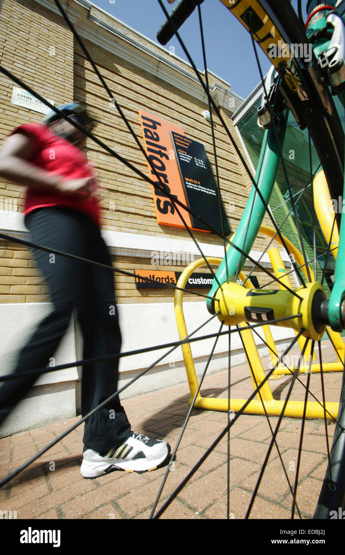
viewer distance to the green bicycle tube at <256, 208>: 41 centimetres
